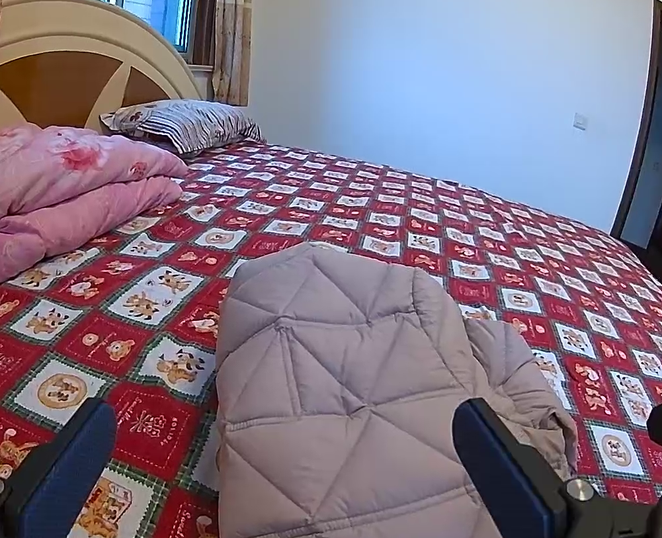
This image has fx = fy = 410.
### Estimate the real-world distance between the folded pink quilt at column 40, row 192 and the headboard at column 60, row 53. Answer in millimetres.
696 millimetres

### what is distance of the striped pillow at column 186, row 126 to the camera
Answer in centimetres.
117.8 centimetres

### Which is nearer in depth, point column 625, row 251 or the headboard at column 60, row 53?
the headboard at column 60, row 53

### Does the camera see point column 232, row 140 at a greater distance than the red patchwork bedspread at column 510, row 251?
yes

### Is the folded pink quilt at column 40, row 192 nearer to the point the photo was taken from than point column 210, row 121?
yes

